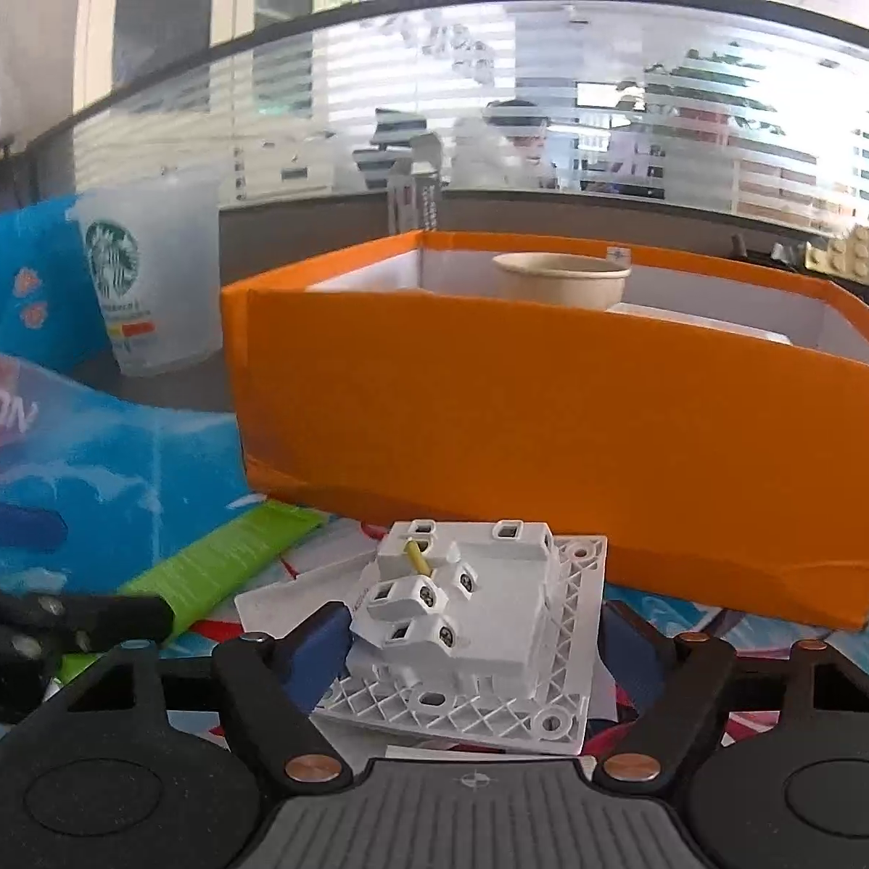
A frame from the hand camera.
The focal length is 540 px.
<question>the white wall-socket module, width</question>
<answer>About 6.0 centimeters.</answer>
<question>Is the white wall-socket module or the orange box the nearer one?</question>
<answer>The closer one is the white wall-socket module.</answer>
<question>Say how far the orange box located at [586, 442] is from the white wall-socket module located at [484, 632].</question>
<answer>I'd say 7.8 centimeters.</answer>
